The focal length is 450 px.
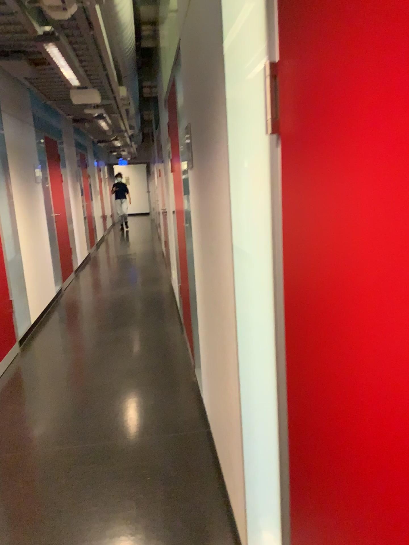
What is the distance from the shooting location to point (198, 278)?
6.75 ft

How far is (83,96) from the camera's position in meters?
4.16

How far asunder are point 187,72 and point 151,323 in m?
2.74

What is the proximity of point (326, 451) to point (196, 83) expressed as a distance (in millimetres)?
1941

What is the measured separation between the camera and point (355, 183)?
0.54 m

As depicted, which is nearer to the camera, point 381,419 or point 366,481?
point 381,419

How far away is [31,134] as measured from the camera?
189 inches

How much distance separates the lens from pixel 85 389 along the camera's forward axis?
321 cm

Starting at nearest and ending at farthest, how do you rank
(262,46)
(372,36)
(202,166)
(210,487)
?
1. (372,36)
2. (262,46)
3. (202,166)
4. (210,487)

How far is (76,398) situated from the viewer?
121 inches

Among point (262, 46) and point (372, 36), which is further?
point (262, 46)

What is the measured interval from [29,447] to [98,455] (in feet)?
1.37

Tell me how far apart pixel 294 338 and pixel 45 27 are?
100 inches

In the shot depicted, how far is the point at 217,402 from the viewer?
84.6 inches

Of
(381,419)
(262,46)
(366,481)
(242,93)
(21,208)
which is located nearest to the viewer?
(381,419)

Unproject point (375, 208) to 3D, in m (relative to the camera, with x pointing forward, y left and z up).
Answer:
(0.50, -0.19, 0.06)

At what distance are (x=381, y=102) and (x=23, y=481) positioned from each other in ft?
7.95

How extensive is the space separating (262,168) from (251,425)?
781 millimetres

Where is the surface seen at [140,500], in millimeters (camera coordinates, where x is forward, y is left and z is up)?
(2068, 288, -1070)

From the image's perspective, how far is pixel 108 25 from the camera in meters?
3.32

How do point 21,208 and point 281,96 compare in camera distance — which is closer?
point 281,96

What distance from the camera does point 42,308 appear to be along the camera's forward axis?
4996 mm

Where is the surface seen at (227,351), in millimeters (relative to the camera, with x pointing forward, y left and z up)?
(1774, -96, -333)
